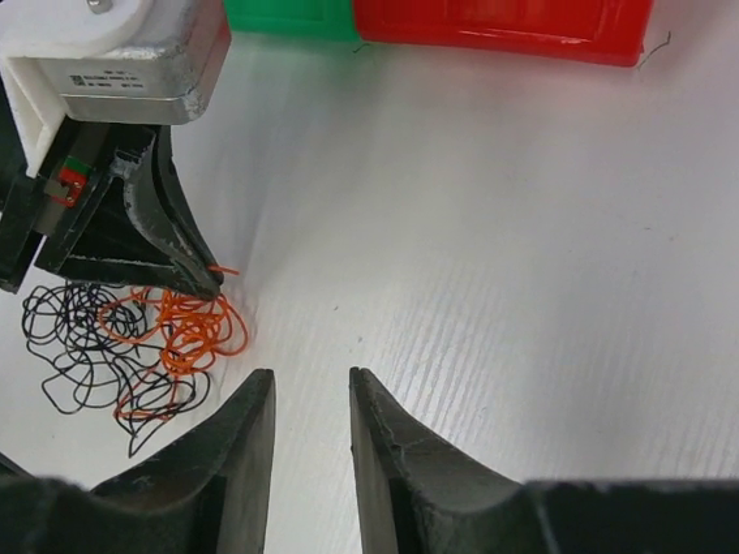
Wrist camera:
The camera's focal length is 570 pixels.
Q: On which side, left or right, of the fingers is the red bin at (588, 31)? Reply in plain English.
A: With the gripper as reference, the red bin at (588, 31) sits to the right.
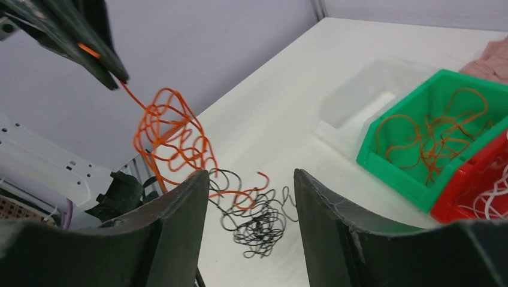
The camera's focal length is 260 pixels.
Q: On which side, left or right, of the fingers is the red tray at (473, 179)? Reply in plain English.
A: With the gripper as reference, the red tray at (473, 179) sits to the right.
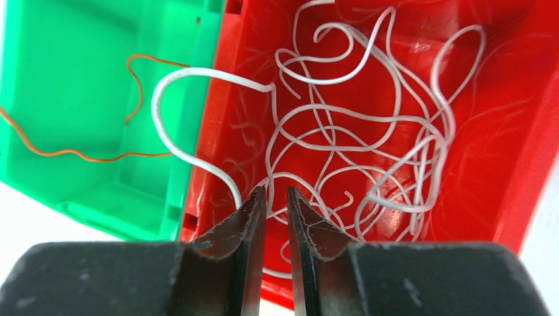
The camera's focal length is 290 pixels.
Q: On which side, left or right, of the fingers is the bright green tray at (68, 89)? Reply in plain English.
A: With the gripper as reference, the bright green tray at (68, 89) sits to the left.
